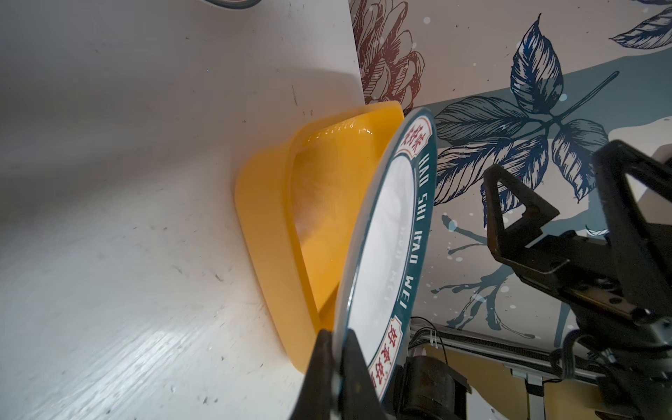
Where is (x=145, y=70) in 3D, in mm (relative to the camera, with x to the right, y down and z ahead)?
(-114, -76, 142)

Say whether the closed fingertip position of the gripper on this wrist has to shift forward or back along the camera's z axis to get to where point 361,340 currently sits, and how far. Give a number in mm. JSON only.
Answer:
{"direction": "forward", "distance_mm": 53}

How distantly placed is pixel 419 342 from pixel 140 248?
739 millimetres

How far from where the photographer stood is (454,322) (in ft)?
2.167

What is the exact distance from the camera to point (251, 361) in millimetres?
206

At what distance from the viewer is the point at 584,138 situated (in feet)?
1.223

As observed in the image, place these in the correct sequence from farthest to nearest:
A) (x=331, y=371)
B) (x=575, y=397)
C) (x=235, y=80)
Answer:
1. (x=575, y=397)
2. (x=235, y=80)
3. (x=331, y=371)

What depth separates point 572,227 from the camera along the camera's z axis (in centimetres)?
42.9

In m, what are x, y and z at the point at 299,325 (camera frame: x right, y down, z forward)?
(-0.028, 0.090, 0.188)

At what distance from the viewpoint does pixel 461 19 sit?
0.386 metres

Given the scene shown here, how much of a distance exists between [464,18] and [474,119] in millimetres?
154

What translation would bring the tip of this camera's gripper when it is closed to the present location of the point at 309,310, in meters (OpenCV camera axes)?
(-0.017, 0.019, 0.073)

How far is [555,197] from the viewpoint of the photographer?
1.386 feet

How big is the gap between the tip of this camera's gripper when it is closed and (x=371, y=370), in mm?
84

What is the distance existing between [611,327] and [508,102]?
1.175 feet

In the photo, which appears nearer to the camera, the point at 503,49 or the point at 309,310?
the point at 309,310

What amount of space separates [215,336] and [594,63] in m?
0.563

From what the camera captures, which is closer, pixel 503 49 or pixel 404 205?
pixel 404 205

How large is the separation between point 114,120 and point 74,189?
39mm

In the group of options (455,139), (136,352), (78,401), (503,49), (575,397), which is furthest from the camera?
(575,397)

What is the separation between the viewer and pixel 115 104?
0.425 feet

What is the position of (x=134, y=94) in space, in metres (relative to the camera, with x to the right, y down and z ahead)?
(-0.116, -0.060, 0.137)

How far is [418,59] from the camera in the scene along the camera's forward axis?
437 mm

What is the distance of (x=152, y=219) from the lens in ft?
0.470

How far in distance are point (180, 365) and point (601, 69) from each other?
58.5 centimetres

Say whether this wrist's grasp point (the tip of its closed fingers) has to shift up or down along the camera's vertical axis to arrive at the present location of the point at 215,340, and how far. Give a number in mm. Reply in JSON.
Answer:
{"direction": "down", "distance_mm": 44}

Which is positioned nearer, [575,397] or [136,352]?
[136,352]
